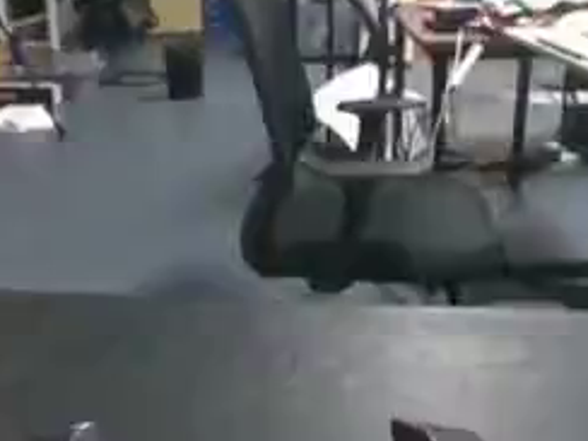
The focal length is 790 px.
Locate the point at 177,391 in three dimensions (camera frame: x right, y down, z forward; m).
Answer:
(-0.076, 0.109, 0.495)

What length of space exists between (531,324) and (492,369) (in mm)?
78

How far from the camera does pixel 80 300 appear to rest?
0.620 m

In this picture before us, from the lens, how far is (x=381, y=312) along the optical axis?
600 mm

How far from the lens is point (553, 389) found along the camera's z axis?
0.498 m

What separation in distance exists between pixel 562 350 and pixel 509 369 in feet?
0.158

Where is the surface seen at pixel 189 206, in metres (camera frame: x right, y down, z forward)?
(-0.461, -0.061, 3.383)

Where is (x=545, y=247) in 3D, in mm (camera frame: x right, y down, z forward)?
(826, 90, 2707)

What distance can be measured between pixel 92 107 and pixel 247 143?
1403 mm

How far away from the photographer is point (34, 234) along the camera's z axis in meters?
3.070

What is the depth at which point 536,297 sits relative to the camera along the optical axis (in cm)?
246.9

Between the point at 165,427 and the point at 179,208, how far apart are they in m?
2.928

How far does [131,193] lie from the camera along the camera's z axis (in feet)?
11.576

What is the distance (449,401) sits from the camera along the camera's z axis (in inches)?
19.12

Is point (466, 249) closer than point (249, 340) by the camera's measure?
No

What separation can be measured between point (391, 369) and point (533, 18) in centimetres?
173.5

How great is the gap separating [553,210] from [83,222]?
72.47 inches

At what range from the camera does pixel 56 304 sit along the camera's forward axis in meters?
0.615

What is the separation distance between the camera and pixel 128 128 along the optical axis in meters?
4.610
